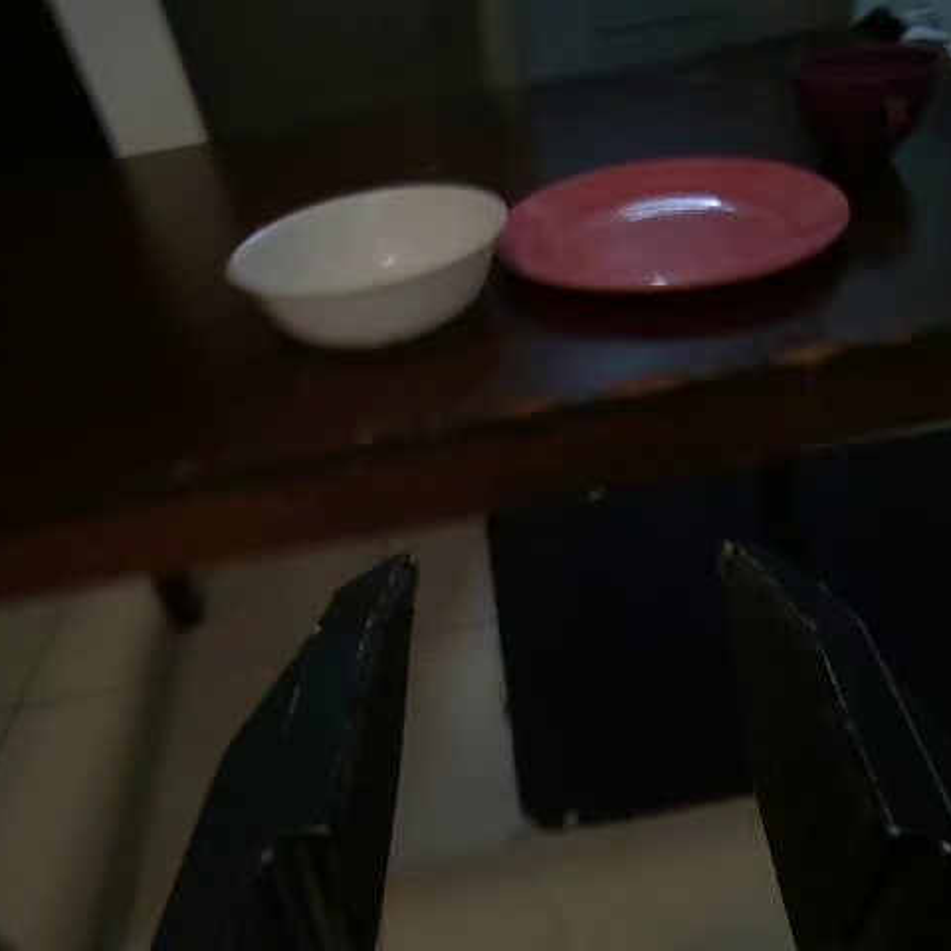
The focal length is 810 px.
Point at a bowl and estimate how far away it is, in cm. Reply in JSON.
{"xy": [371, 262], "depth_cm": 46.1}
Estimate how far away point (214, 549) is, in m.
0.372
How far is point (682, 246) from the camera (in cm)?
44.6
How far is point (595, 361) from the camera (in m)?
0.366
